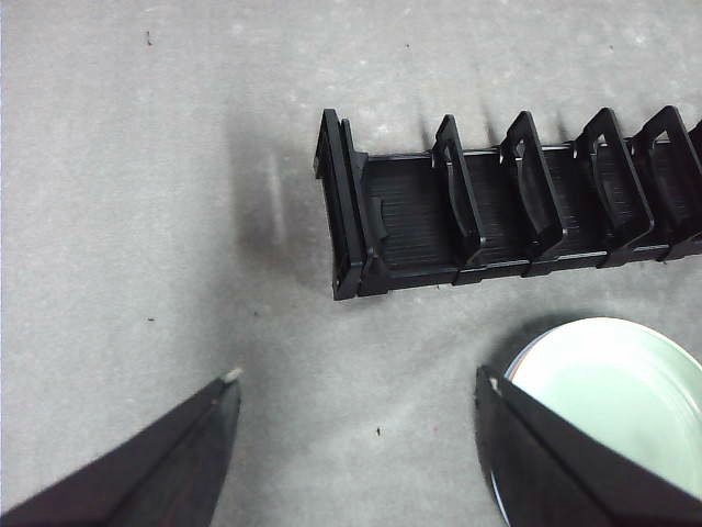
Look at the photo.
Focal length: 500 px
The distance from the grey table @ (131, 221) to pixel (219, 124) is 111 millimeters.
The depth of the grey table @ (131, 221) is 384 millimeters.
Straight-line distance, pixel (35, 321) to pixel (197, 350): 112 millimeters.
Along the camera's viewing axis, the green plate @ (615, 384) is 404 millimeters out.
The distance between the lens and pixel (475, 360) is 392 millimeters.
Pixel (202, 195) and pixel (98, 448) differ in depth, and the closer of them is pixel (98, 448).
